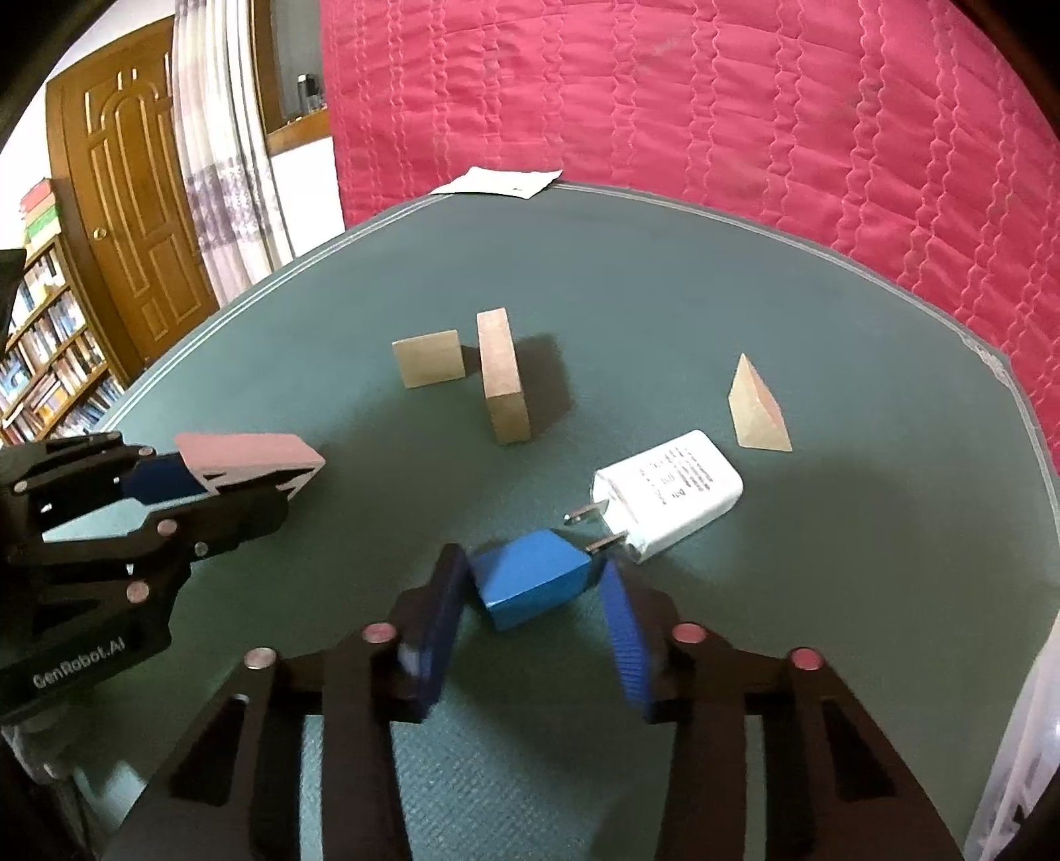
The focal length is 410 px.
What's the blue block at pixel (531, 575)'s width, in m? Roughly is fine. Reply in plain English.

roughly 0.03 m

Estimate the camera's range to the blue block at pixel (531, 575). Measure in m. Roughly is fine. Reply in plain English.

0.11 m, roughly.

